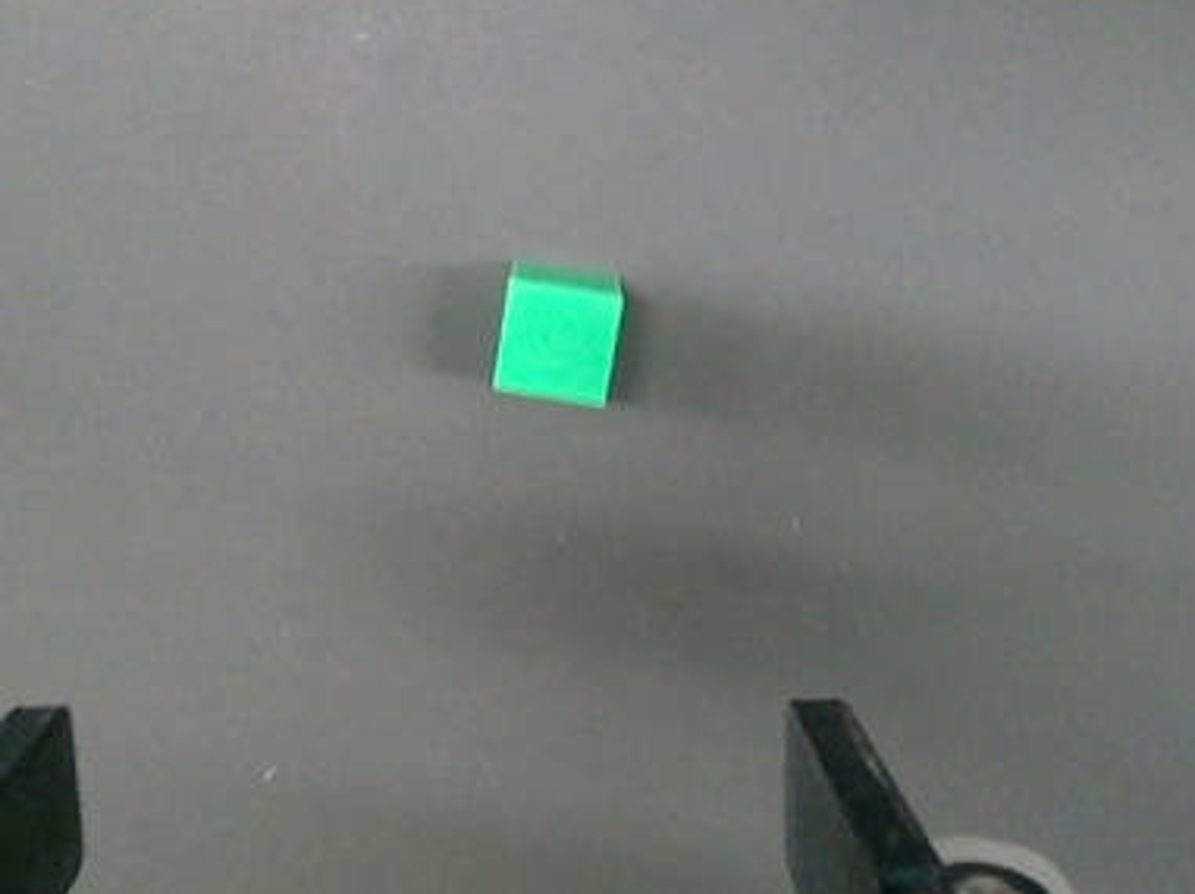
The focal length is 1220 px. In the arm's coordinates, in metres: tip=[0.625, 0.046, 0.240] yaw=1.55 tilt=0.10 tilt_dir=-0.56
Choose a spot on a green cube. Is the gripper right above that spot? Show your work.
Green cube: pixel (559, 312)
Going straight down, the gripper lands at: (520, 380)
Gap right in the picture: about 0.014 m
Gap up in the picture: about 0.028 m
Picture right, in the arm's axes = (cos(yaw), sin(yaw)) = (cos(1.55), sin(1.55)) = (0.021, 1.000)
Picture up, in the arm's axes = (-sin(yaw), cos(yaw)) = (-1.000, 0.021)
Move = gap right * picture right + gap up * picture up = 0.014 * (0.021, 1.000) + 0.028 * (-1.000, 0.021) = (-0.028, 0.015) m
Goal = tip + move = (0.625, 0.046) + (-0.028, 0.015) = (0.597, 0.061) m
Distance to move = sqrt((-0.028)^2 + 0.015^2) = 0.032 m
Lined up (within 0.02 m)? 0.032 >= 0.02, so no
